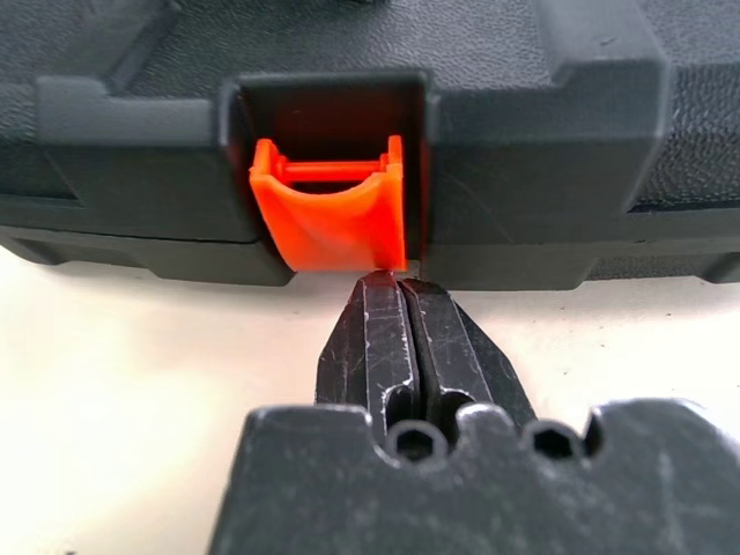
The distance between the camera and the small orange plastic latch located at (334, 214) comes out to 73mm.
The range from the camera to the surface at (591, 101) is 66mm.
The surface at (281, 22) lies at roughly 85mm from the camera.
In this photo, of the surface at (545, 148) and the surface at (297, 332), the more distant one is the surface at (297, 332).
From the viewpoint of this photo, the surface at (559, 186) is 74mm away.
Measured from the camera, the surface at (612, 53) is 67mm away.
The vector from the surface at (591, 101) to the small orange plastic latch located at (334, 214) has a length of 42mm.
